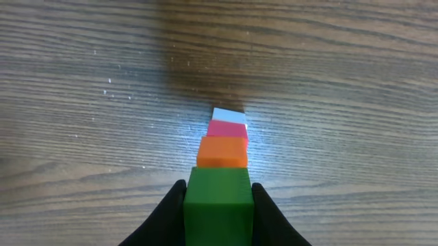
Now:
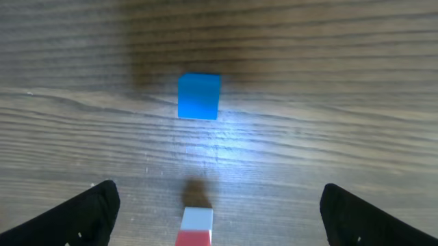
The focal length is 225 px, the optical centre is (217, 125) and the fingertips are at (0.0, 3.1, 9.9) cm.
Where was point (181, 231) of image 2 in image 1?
[214, 120]
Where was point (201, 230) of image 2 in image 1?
[236, 122]
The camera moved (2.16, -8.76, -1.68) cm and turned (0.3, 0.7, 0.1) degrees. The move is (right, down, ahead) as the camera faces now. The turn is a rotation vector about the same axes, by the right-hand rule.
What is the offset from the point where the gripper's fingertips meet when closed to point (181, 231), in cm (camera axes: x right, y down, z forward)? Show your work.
Same point in image 1: (214, 120)
Lens distortion: small
With the camera's turn undone = (214, 120) rotated by (-0.3, -0.7, -0.1) degrees = (211, 121)
Disparity in y = 121 − 231 = -110 px
Pixels from centre = 121 − 125 = -4 px
Depth = (focal length × move down − pixels from centre × move ahead) ÷ disparity = (225 × (-8.76) − (-4) × (-1.68)) ÷ (-110) = (-1971 − 6.72) ÷ (-110) = -1977.72 ÷ (-110) = 18.0 cm
Right of the camera = (x − centre x) × depth ÷ focal length = (181 − 217) × 18.0 ÷ 225 = -2.9 cm
Down from the camera = (y − centre y) × depth ÷ focal length = (231 − 125) × 18.0 ÷ 225 = 8.5 cm
From the fingertips = (right, down, depth) − fingertips = (-2.9, 8.5, 18.0) − (0.0, 3.1, 9.9) = (-2.9, 5.4, 8.1) cm
Would closing now pinch that exact spot? no
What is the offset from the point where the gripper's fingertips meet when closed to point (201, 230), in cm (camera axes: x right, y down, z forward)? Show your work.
Same point in image 1: (236, 122)
Lens distortion: small
With the camera's turn undone = (236, 122) rotated by (-0.3, -0.7, -0.1) degrees = (233, 123)
Disparity in y = 123 − 230 = -107 px
Pixels from centre = 123 − 125 = -2 px
Depth = (focal length × move down − pixels from centre × move ahead) ÷ disparity = (225 × (-8.76) − (-2) × (-1.68)) ÷ (-107) = (-1971 − 3.36) ÷ (-107) = -1974.36 ÷ (-107) = 18.5 cm
Right of the camera = (x − centre x) × depth ÷ focal length = (201 − 217) × 18.5 ÷ 225 = -1.3 cm
Down from the camera = (y − centre y) × depth ÷ focal length = (230 − 125) × 18.5 ÷ 225 = 8.6 cm
From the fingertips = (right, down, depth) − fingertips = (-1.3, 8.6, 18.5) − (0.0, 3.1, 9.9) = (-1.3, 5.5, 8.6) cm
Would closing now pinch that exact spot? no
